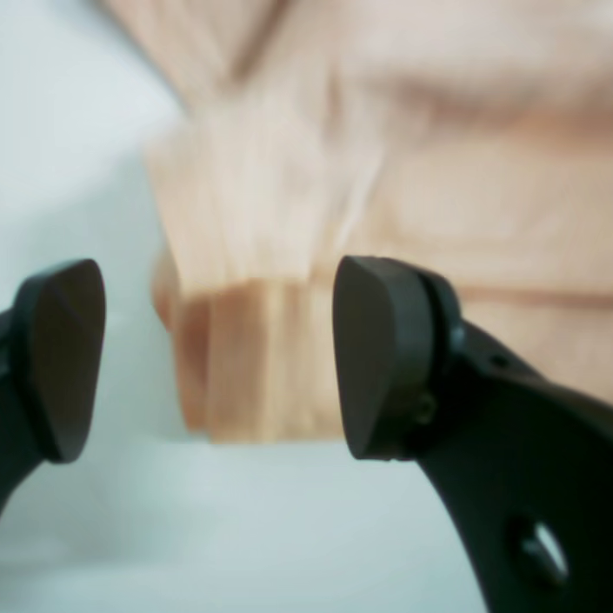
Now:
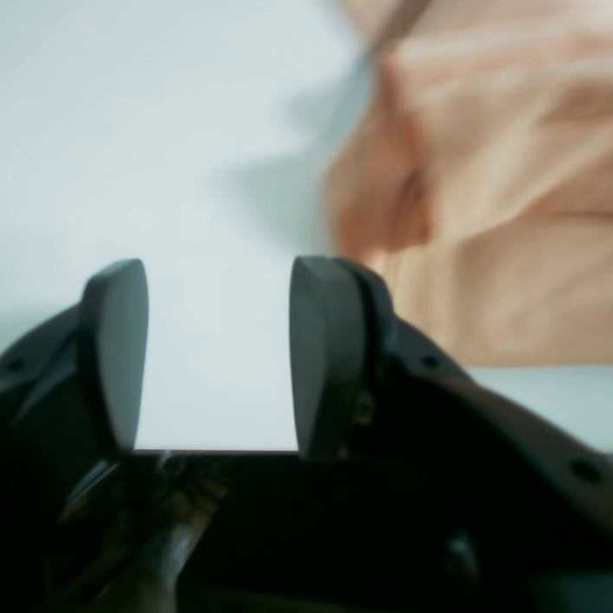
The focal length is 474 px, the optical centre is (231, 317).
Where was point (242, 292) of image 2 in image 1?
[209, 548]
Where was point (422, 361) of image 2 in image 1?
on the gripper
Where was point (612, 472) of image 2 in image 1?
on the gripper
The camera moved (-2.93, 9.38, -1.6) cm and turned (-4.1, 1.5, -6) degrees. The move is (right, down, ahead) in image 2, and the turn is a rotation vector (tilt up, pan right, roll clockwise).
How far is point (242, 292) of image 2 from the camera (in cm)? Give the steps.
In image 1: (209, 548)
Lens distortion: small
Corrected for the turn = (209, 548) rotated by (4.1, -1.5, 6) degrees = (176, 504)
Shift in y = 504 - 292 = 212 px
Pixels from centre = 504 - 317 = 187 px
Depth = (focal length · move down - pixels from centre · move ahead) / shift = (474 · 9.38 - 187 · (-1.6)) / 212 = (4446.12 - (-299.2)) / 212 = 4745.32 / 212 = 22.4 cm
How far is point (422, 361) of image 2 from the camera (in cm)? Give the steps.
In image 1: it moves with the camera, so can't triangulate
Depth ≈ 8.4 cm
